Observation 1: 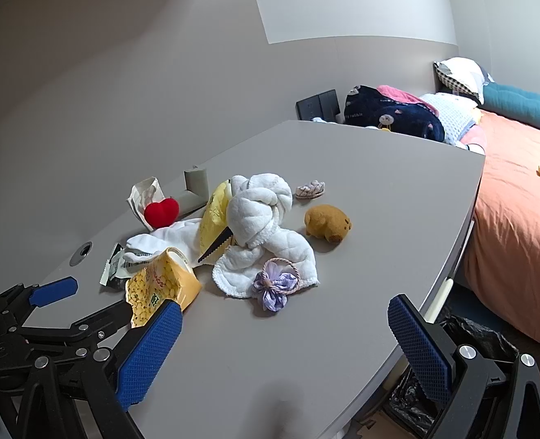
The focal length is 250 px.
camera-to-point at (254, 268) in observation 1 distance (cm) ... 24.1
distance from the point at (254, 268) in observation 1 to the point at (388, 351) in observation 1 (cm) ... 14.4
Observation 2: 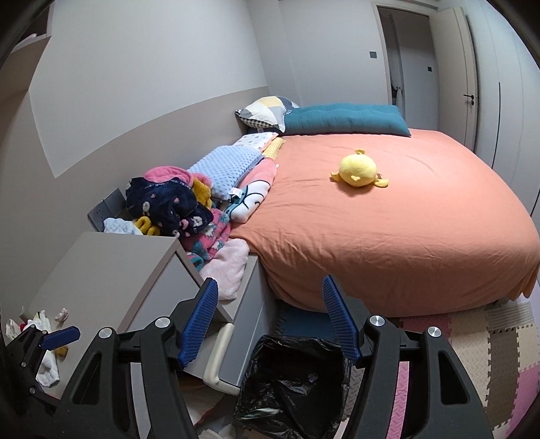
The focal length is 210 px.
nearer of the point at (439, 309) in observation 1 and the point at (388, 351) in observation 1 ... point at (388, 351) in observation 1
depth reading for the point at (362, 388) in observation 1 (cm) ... 13.2
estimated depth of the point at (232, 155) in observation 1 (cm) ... 53.2
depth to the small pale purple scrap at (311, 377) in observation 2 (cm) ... 65.4
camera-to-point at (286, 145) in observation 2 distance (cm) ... 150.3
